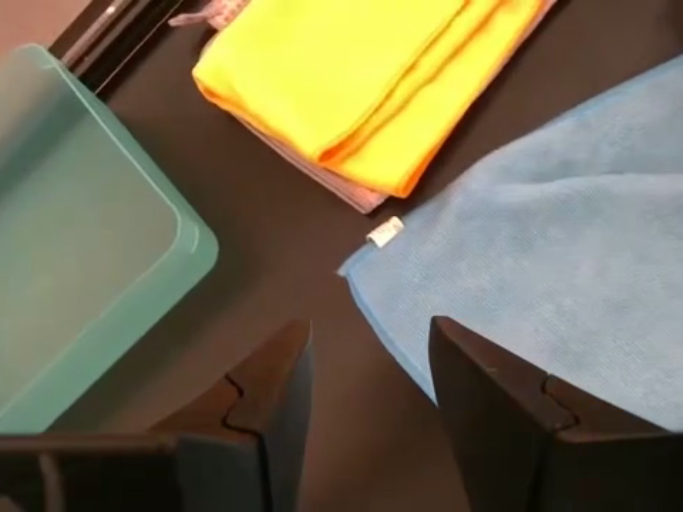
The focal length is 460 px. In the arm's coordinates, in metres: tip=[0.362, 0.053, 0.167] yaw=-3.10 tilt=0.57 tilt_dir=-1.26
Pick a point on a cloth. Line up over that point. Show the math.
Cloth: at (353, 77)
Spot straight below the gripper: (399, 347)
Error right in the image ≈ -0.021 m
Error up in the image ≈ 0.164 m
Image right, in the arm's axes = (cos(yaw), sin(yaw)) = (cos(-3.10), sin(-3.10)) = (-0.999, -0.042)
Image up, in the arm's axes = (-sin(yaw), cos(yaw)) = (0.042, -0.999)
Move = error right * image right + error up * image up = -0.021 * (-0.999, -0.042) + 0.164 * (0.042, -0.999) = (0.028, -0.163) m
New position = tip + move = (0.362, 0.053) + (0.028, -0.163) = (0.390, -0.110) m
Length of the move = sqrt(0.028^2 + (-0.163)^2) = 0.165 m
Already lined up (within 0.02 m)? 0.165 >= 0.02, so no
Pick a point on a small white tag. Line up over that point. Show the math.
Small white tag: at (386, 232)
Spot straight below the gripper: (399, 347)
Error right in the image ≈ -0.005 m
Error up in the image ≈ 0.069 m
Image right, in the arm's axes = (cos(yaw), sin(yaw)) = (cos(-3.10), sin(-3.10)) = (-0.999, -0.042)
Image up, in the arm's axes = (-sin(yaw), cos(yaw)) = (0.042, -0.999)
Move = error right * image right + error up * image up = -0.005 * (-0.999, -0.042) + 0.069 * (0.042, -0.999) = (0.008, -0.069) m
New position = tip + move = (0.362, 0.053) + (0.008, -0.069) = (0.370, -0.016) m
Length of the move = sqrt(0.008^2 + (-0.069)^2) = 0.069 m
Already lined up (within 0.02 m)? 0.069 >= 0.02, so no
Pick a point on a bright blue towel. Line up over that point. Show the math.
Bright blue towel: at (594, 249)
Spot straight below the gripper: (399, 347)
Error right in the image ≈ 0.112 m
Error up in the image ≈ 0.053 m
Image right, in the arm's axes = (cos(yaw), sin(yaw)) = (cos(-3.10), sin(-3.10)) = (-0.999, -0.042)
Image up, in the arm's axes = (-sin(yaw), cos(yaw)) = (0.042, -0.999)
Move = error right * image right + error up * image up = 0.112 * (-0.999, -0.042) + 0.053 * (0.042, -0.999) = (-0.110, -0.058) m
New position = tip + move = (0.362, 0.053) + (-0.110, -0.058) = (0.252, -0.005) m
Length of the move = sqrt((-0.110)^2 + (-0.058)^2) = 0.124 m
Already lined up (within 0.02 m)? 0.124 >= 0.02, so no
